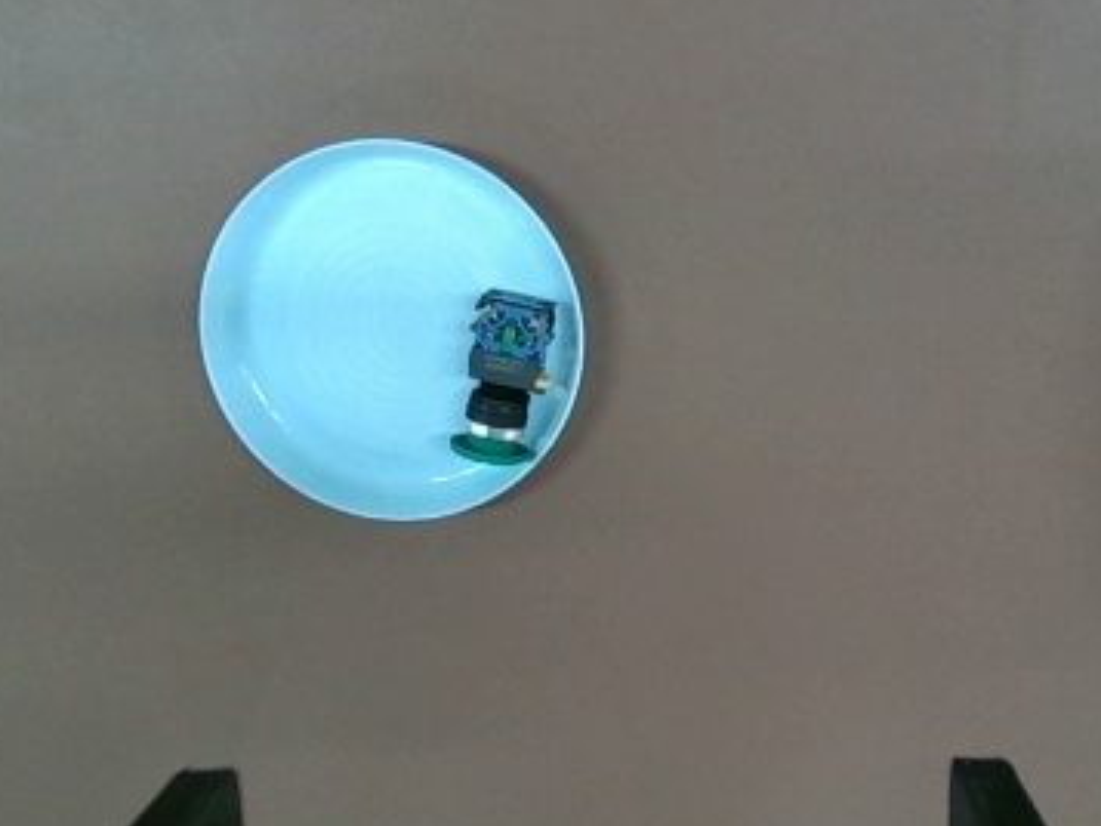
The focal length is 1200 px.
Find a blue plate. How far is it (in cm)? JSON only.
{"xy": [350, 272], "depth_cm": 57.6}
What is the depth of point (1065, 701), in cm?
60.0
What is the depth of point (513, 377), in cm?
55.3
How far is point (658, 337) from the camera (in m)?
0.575
